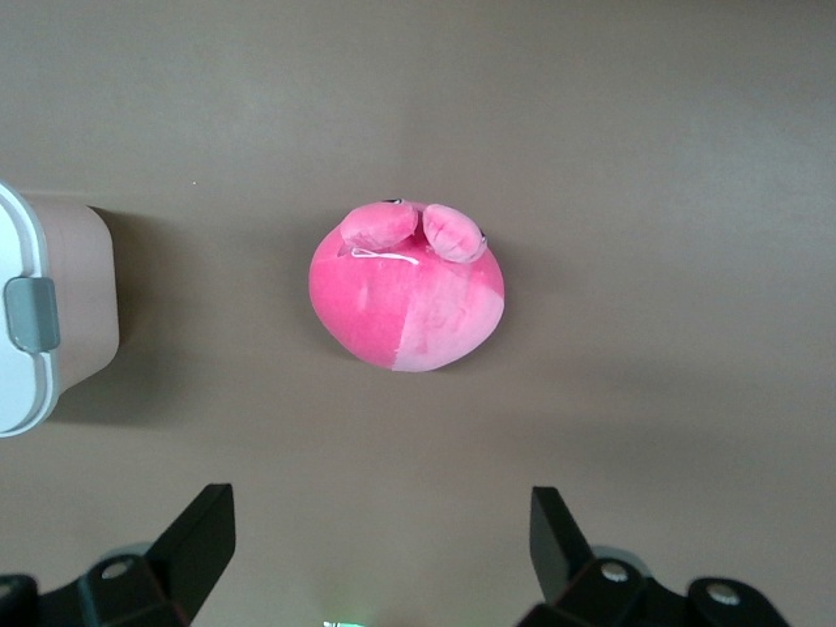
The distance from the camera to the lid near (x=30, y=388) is 450 mm.
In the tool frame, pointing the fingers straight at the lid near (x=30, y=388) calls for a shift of 338 mm to the left and 39 mm down.
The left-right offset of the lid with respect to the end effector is 338 mm to the left.
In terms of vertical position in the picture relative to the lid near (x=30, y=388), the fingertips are further down.
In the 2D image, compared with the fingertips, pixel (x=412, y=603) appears lower.
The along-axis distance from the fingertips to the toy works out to 270 mm.
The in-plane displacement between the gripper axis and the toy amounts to 2 mm to the right and 52 mm up.
